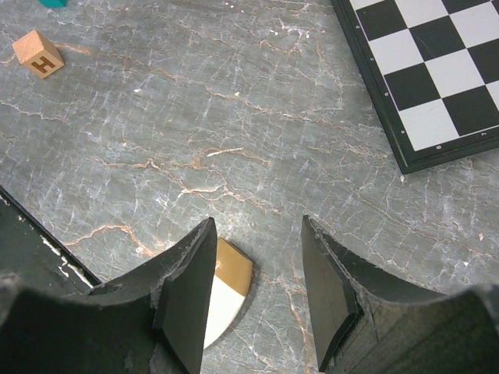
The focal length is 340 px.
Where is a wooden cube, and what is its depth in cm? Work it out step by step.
Position in the image: (37, 54)
Endpoints: (23, 64), (53, 44)
Apparent size = √((53 - 23)² + (64 - 44)²) = 36 px
Actual size ≈ 3.8 cm
Depth = focal length × actual size / apparent size = 340 × 3.8 / 36 = 35.9 cm
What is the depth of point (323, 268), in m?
0.091
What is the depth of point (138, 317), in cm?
5.4
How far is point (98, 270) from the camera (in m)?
0.301
